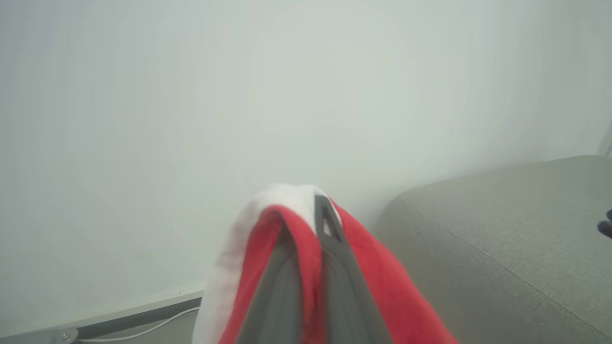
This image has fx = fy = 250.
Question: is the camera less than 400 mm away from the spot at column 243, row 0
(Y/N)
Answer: N

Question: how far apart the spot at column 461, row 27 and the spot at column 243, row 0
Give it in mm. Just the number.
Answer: 550

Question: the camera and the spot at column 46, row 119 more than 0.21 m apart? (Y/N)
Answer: Y

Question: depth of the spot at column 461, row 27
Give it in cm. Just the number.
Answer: 64.8

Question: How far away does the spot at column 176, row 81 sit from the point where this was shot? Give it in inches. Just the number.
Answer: 19.3

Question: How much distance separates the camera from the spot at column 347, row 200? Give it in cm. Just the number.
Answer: 76.6

